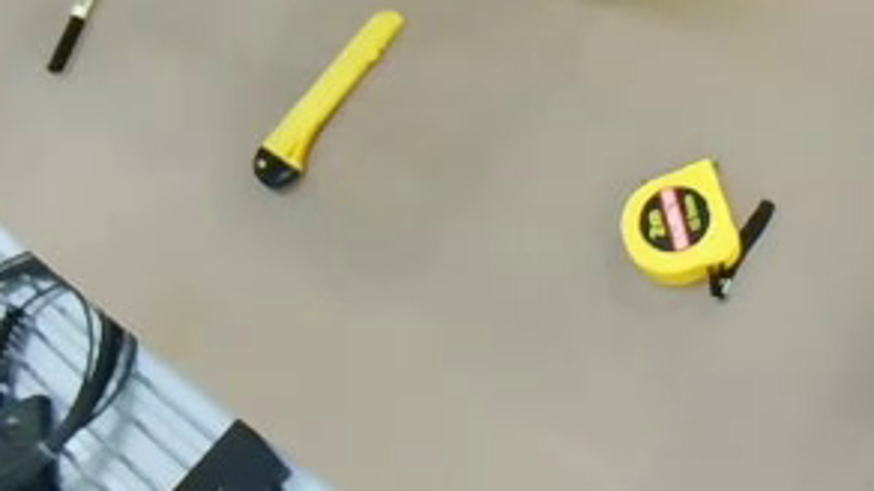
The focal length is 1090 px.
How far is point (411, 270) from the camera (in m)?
0.68
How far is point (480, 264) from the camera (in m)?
0.66
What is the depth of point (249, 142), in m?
0.79
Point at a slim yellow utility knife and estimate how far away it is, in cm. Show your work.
Location: (282, 157)
Opposite edges: (265, 180), (397, 14)
Span in the image = sqrt((397 - 265)^2 + (180 - 14)^2) = 212 px
True span ≈ 14.6 cm
Distance = focal length * true span / span in the image = 1090 * 14.6 / 212 = 75.1 cm
